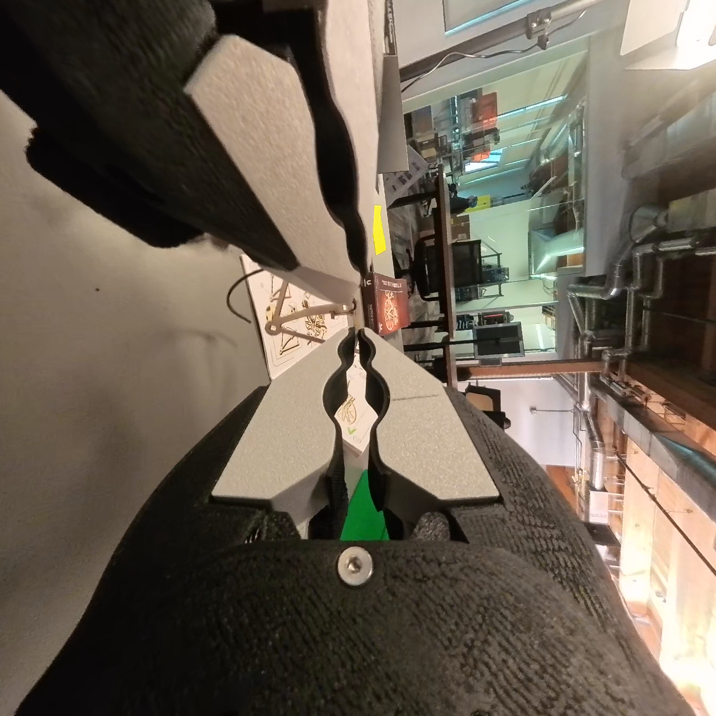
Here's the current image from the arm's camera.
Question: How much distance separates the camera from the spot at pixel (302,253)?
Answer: 0.079m

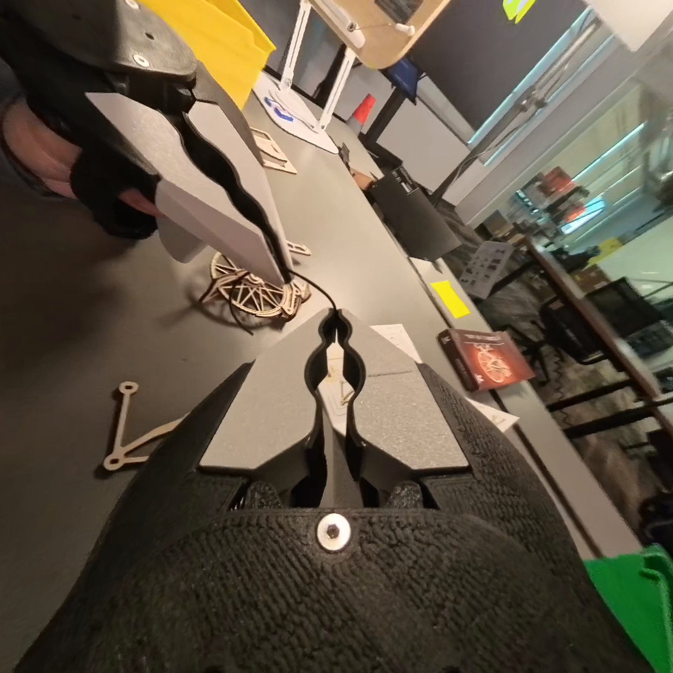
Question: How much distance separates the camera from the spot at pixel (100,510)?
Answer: 0.125m

